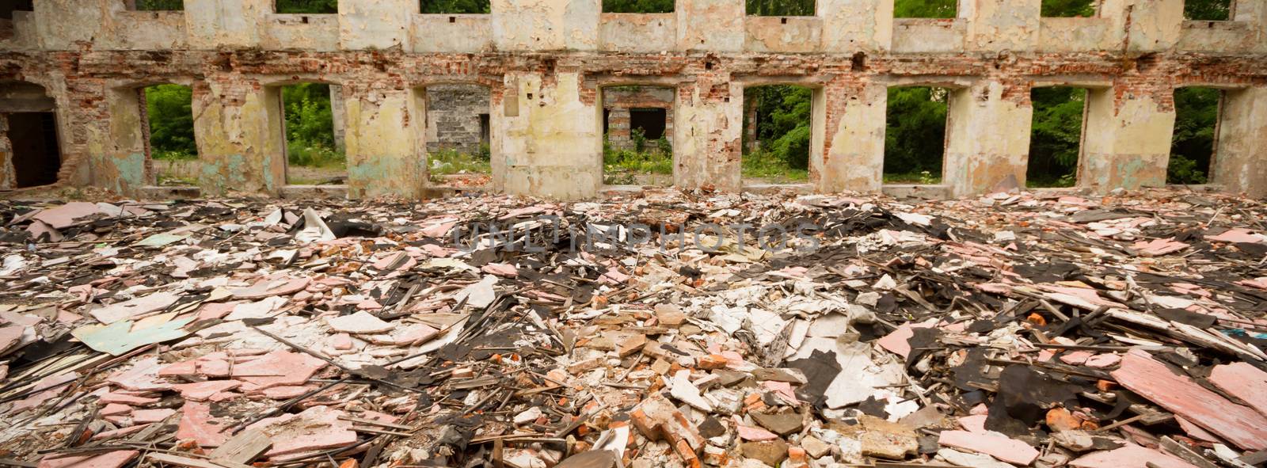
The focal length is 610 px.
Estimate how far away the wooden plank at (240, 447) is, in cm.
340.2
